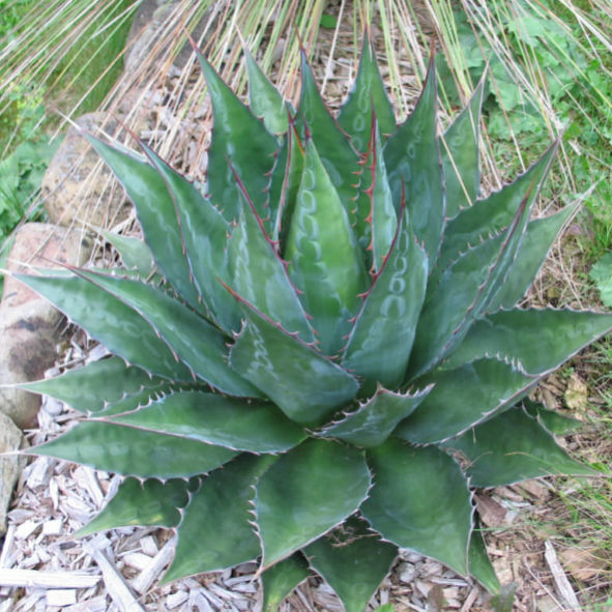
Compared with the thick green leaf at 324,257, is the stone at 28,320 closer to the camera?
No.

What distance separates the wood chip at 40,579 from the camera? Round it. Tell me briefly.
Roughly 110 centimeters from the viewpoint.

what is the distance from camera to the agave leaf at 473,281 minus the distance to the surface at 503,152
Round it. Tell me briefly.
Something like -41 centimeters.

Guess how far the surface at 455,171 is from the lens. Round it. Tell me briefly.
Close to 112 centimeters.

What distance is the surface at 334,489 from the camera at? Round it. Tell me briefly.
It's about 95 centimeters away.

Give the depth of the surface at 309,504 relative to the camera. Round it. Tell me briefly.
Maybe 94 centimeters.

